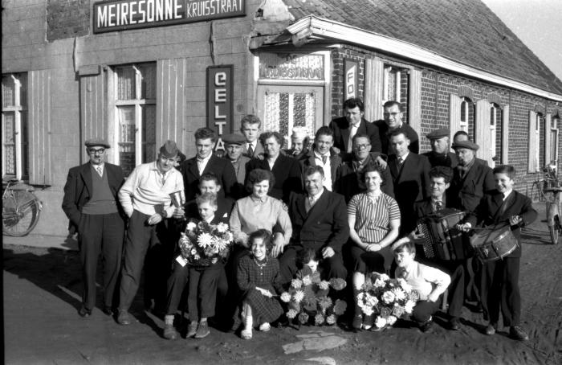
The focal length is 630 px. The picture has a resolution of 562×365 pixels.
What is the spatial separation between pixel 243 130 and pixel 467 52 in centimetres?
894

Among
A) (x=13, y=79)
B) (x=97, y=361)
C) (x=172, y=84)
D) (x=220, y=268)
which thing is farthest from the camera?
(x=13, y=79)

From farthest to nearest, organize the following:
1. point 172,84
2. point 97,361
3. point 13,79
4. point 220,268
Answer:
1. point 13,79
2. point 172,84
3. point 220,268
4. point 97,361

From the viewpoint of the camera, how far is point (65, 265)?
9.04 m

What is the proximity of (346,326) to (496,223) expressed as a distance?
1.65 meters

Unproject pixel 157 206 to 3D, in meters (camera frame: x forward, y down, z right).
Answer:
(6.33, 0.24, -1.23)

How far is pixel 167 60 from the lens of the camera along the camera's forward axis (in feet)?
35.1

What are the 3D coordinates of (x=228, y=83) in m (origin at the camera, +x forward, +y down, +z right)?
(9.96, -1.56, -0.83)

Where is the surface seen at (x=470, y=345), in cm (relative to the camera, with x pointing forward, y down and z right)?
(538, 138, 161)

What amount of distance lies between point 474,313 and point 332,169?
6.73 feet

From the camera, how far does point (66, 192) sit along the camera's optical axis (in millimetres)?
6371

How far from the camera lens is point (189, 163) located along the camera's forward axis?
6.64m

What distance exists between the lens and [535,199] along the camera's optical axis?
18.0 m

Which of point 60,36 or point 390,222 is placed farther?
point 60,36

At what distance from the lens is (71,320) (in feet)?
20.2

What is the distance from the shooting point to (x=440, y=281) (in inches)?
226

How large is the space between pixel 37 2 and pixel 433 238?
9750 millimetres

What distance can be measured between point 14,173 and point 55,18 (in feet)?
11.1

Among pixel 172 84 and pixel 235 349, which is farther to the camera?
pixel 172 84

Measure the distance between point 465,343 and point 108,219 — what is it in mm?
3626

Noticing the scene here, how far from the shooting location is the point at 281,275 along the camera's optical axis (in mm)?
5934

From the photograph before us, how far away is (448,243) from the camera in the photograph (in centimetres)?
589
